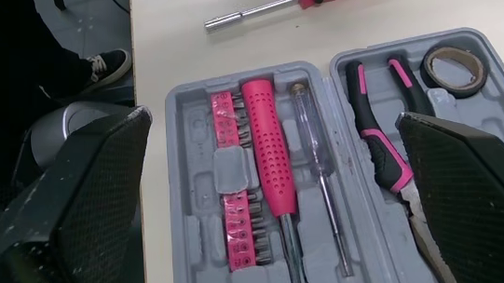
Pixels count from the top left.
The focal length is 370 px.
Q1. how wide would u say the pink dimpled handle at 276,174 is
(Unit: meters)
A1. About 0.020 m.

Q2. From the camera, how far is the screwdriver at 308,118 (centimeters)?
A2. About 25.6 cm.

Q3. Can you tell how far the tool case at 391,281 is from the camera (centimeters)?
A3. About 19.8 cm.

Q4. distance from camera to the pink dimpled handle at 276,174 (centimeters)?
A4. About 23.5 cm.

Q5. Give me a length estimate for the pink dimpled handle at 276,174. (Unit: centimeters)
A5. About 9.6 cm.

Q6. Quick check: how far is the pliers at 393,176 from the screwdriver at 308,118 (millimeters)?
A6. About 66 mm.

